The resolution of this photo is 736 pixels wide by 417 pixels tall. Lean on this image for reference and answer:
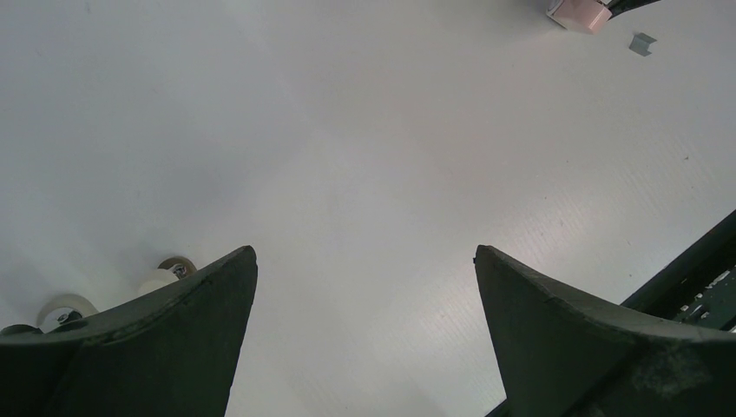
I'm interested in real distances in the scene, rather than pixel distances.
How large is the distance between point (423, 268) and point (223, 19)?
25.1cm

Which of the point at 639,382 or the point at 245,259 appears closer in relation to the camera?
the point at 639,382

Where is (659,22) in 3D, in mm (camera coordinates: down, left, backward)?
(-170, -258, -331)

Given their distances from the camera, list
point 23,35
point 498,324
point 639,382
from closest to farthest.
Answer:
point 639,382 → point 498,324 → point 23,35

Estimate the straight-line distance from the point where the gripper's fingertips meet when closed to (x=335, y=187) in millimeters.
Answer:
157

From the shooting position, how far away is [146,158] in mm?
282

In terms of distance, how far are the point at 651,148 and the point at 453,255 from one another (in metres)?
0.207

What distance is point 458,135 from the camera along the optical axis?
31.1 cm

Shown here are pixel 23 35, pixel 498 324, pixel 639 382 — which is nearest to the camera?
pixel 639 382

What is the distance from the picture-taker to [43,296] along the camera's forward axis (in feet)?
0.902

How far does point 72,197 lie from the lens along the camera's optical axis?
27.6 cm

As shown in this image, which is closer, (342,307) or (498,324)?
(498,324)

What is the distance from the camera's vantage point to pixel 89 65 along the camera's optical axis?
0.275m

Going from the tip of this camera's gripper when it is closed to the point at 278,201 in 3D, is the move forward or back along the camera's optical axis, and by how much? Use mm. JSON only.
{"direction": "forward", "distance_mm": 145}

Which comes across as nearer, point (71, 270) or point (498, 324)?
point (498, 324)

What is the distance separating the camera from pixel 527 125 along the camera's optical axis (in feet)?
1.046

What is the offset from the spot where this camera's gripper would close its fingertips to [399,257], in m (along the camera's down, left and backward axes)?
(0.020, -0.025, -0.159)

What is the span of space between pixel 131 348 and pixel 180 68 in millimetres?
271

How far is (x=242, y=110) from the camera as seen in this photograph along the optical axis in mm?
290

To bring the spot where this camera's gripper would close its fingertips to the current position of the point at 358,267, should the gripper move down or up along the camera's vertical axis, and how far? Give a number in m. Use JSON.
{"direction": "down", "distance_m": 0.027}

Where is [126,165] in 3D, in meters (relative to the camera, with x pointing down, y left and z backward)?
(-0.035, 0.185, -0.280)

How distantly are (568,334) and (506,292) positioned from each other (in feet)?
0.118

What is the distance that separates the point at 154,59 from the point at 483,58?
261mm

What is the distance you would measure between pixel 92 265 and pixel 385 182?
232 mm

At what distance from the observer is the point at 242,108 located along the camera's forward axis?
0.290 meters

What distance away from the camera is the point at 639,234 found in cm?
33.5

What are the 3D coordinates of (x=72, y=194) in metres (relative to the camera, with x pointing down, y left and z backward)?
(-0.013, 0.222, -0.276)
